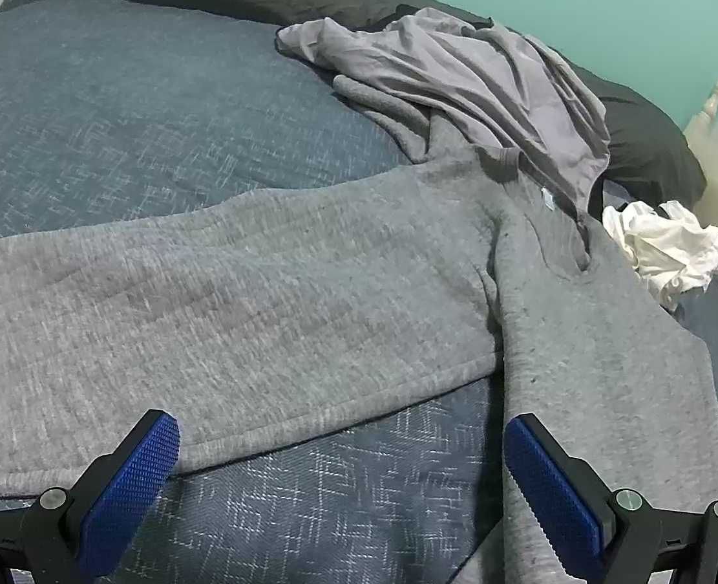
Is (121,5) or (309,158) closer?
(309,158)

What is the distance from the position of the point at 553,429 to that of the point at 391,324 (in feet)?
0.37

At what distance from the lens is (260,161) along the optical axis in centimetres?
31.7

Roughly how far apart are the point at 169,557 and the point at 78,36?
66.4 cm

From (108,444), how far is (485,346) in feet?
0.73

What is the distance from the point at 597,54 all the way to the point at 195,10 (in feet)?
3.63

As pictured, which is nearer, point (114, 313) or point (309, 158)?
point (114, 313)

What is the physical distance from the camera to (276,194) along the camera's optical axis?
25.7 centimetres

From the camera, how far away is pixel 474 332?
0.26m

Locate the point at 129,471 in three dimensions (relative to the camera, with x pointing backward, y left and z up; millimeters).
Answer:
(-73, 51, -41)

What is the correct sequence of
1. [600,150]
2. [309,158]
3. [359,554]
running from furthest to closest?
[600,150], [309,158], [359,554]

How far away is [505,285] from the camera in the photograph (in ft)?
0.90

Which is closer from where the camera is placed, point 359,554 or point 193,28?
point 359,554

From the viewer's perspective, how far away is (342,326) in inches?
8.41

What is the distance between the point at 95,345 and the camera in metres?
0.15

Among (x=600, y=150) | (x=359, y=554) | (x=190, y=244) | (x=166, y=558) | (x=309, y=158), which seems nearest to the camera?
(x=166, y=558)

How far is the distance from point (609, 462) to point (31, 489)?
0.32m

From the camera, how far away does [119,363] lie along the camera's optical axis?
0.15m

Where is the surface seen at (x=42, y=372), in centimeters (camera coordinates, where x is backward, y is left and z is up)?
(-13.2, 13.9, -3.6)

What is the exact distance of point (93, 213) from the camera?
8.20 inches

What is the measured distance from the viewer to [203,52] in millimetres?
471

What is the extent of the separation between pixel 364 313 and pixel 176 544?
152mm

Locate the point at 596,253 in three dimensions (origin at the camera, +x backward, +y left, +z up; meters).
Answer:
(-0.436, -0.299, 0.048)
